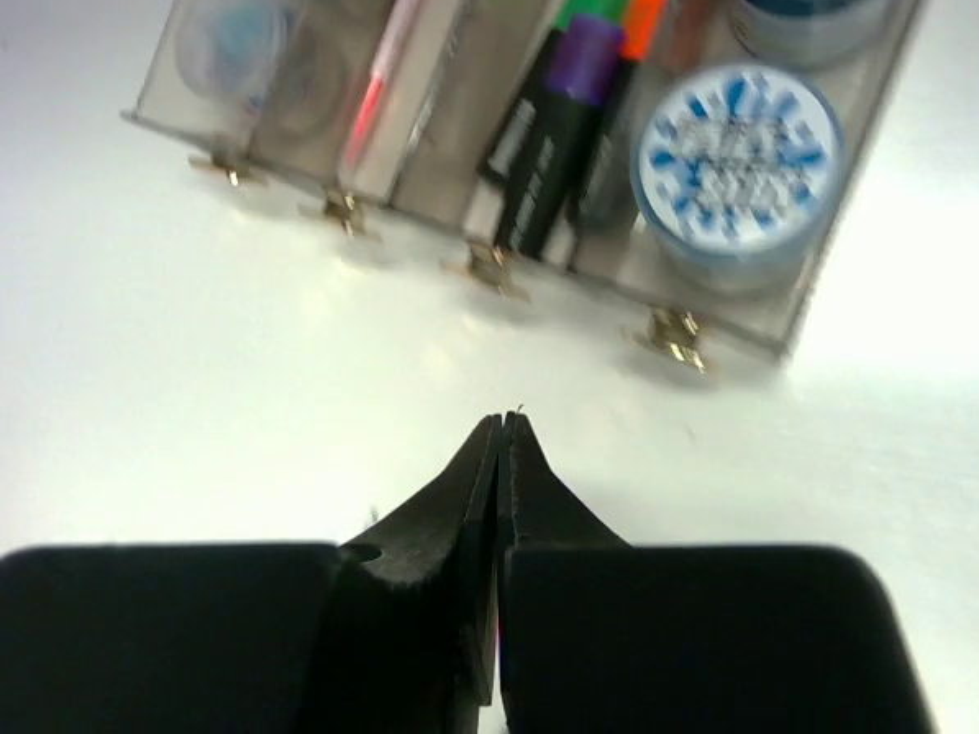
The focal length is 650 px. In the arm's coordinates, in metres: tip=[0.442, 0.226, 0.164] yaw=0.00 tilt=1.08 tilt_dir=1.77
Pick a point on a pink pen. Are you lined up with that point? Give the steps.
Pink pen: pixel (402, 17)
Spot straight below the gripper: (631, 440)
Gap right in the image: about -0.101 m
Gap up in the image: about 0.211 m
Image right, in the arm's axes = (cos(yaw), sin(yaw)) = (cos(0.00), sin(0.00)) = (1.000, 0.000)
Image up, in the arm's axes = (-sin(yaw), cos(yaw)) = (0.000, 1.000)
Move = gap right * image right + gap up * image up = -0.101 * (1.000, 0.000) + 0.211 * (0.000, 1.000) = (-0.101, 0.211) m
Goal = tip + move = (0.442, 0.226) + (-0.101, 0.211) = (0.341, 0.437) m
Distance to move = sqrt((-0.101)^2 + 0.211^2) = 0.234 m
Lined up (within 0.02 m)? 0.234 >= 0.02, so no
